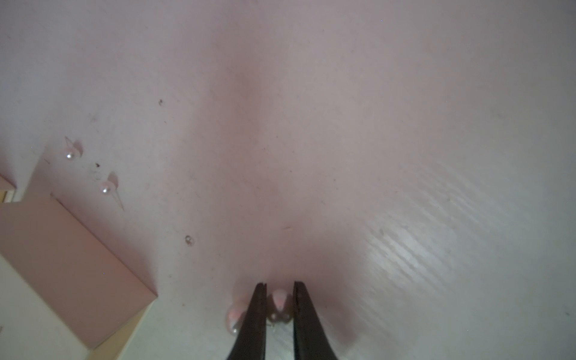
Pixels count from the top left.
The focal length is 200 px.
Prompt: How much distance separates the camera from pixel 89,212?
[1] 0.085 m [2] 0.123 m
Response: [2] 0.123 m

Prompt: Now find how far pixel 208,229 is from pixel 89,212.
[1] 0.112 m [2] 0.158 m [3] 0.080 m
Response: [3] 0.080 m

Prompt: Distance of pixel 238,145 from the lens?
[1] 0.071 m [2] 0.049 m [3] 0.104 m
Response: [3] 0.104 m

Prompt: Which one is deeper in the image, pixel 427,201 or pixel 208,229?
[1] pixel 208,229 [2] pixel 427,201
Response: [1] pixel 208,229

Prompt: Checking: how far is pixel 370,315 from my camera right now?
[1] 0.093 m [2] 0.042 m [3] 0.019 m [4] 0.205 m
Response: [1] 0.093 m

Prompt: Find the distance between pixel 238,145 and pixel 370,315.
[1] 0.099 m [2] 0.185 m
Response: [1] 0.099 m

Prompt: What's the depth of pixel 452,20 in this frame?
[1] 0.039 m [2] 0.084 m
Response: [2] 0.084 m

